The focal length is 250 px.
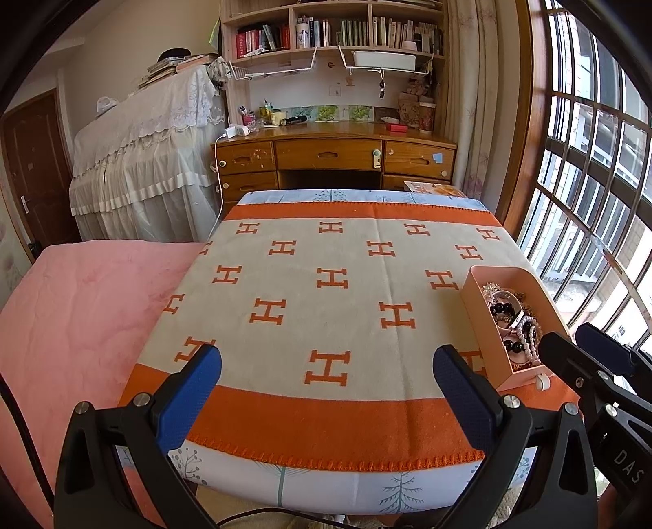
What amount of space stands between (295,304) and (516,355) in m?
0.308

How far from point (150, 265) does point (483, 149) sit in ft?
4.426

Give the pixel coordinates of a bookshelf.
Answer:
(334, 29)

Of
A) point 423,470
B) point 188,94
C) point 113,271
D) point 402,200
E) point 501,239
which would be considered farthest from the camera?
point 188,94

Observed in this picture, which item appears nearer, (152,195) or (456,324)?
(456,324)

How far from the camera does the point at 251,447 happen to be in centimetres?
19.8

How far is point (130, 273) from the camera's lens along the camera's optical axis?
615mm

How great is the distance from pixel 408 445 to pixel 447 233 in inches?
15.85

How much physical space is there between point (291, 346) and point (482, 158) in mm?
1112

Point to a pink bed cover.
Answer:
(81, 309)

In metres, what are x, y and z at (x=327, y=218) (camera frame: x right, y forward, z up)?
(0.006, 0.513, 0.120)

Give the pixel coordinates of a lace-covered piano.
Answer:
(143,155)

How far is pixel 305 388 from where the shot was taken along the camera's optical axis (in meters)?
0.250

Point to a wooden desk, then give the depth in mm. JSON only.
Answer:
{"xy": [334, 155], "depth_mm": 1030}

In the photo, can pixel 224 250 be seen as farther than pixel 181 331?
Yes

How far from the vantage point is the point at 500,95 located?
62.4cm

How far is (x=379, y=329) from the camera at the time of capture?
303mm

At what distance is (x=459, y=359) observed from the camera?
3.55 inches

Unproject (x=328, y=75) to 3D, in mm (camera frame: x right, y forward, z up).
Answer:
(24, 1160, 1215)

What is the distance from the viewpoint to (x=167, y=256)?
0.670 m

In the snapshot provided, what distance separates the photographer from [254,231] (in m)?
0.491
